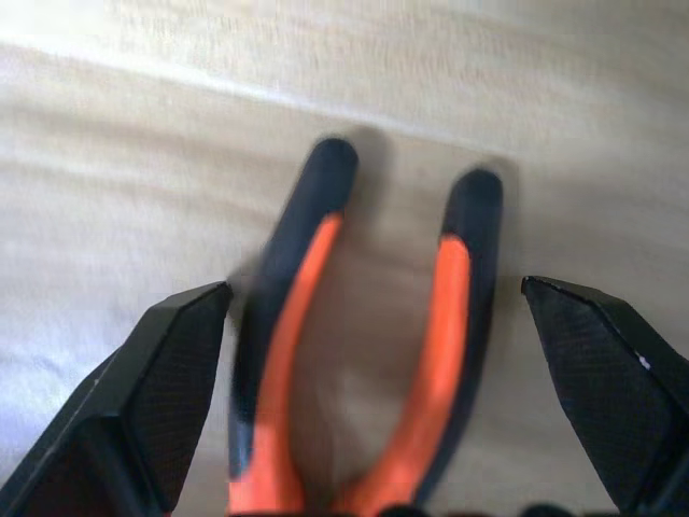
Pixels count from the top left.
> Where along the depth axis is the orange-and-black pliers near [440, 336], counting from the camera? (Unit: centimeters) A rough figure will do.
Depth: 10cm.
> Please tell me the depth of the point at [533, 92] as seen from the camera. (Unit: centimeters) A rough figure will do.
It's roughly 12cm from the lens.
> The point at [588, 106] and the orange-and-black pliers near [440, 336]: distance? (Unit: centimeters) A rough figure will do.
Somewhere around 8cm.
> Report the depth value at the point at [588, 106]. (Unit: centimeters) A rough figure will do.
That's 12cm.
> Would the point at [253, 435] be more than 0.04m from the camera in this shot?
Yes.
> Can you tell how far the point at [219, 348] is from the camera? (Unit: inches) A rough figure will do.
Approximately 3in.
